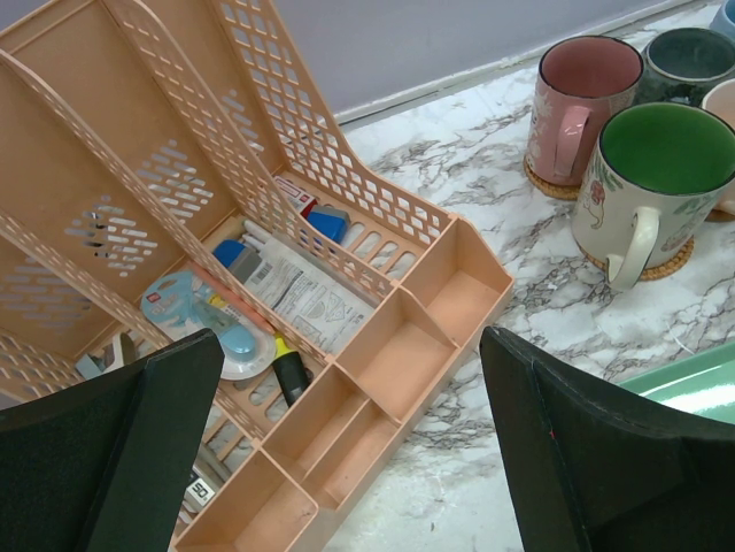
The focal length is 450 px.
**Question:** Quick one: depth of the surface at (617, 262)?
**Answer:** Depth: 40.1 centimeters.

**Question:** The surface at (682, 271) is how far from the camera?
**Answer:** Depth: 41.9 centimeters.

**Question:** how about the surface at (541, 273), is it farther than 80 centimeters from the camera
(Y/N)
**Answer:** N

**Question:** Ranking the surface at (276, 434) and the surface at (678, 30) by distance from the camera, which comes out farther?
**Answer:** the surface at (678, 30)

